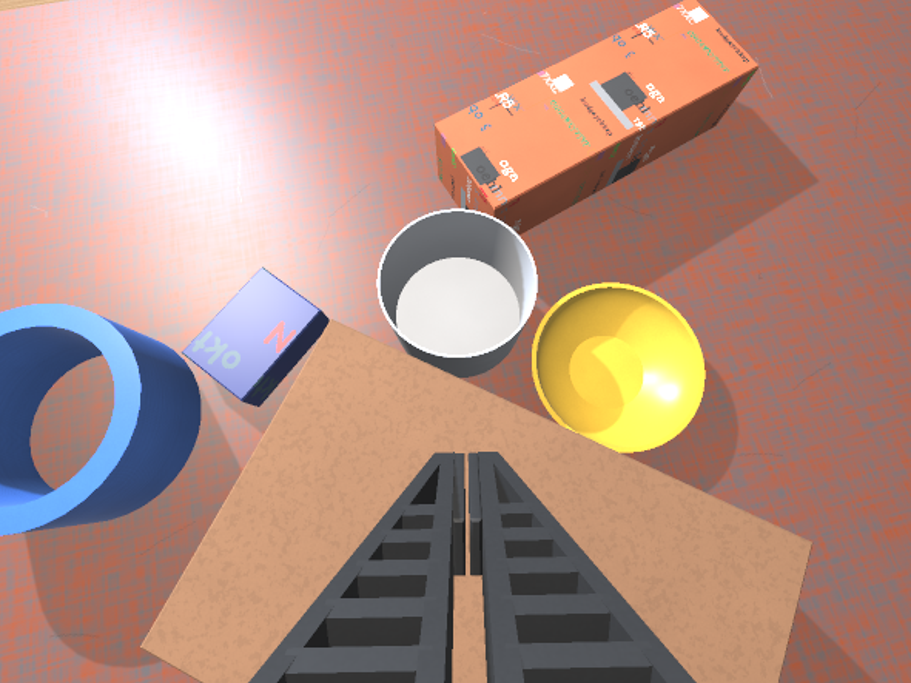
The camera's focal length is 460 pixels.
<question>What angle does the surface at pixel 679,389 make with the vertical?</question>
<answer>47 deg</answer>
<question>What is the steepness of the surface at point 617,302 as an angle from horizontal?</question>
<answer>44 deg</answer>
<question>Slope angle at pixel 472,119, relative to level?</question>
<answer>0 deg</answer>
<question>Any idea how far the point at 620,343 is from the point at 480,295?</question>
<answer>0.08 m</answer>
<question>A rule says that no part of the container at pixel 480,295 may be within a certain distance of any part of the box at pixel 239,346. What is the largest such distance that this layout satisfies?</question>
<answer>0.03 m</answer>
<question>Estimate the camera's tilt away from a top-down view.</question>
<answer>16 deg</answer>
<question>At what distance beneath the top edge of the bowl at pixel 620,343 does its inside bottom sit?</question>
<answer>0.02 m</answer>
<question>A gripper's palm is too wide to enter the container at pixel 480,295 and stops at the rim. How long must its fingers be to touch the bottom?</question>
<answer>0.05 m</answer>
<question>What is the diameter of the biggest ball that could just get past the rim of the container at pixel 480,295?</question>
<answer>0.07 m</answer>
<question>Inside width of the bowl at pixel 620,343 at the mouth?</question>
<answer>0.08 m</answer>
